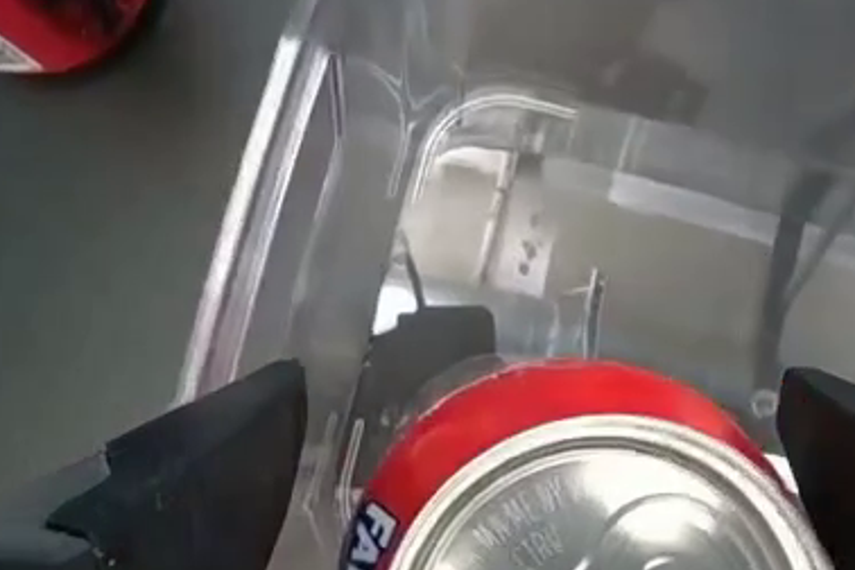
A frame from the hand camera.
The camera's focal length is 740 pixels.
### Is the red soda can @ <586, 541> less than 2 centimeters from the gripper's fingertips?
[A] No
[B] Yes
[A] No

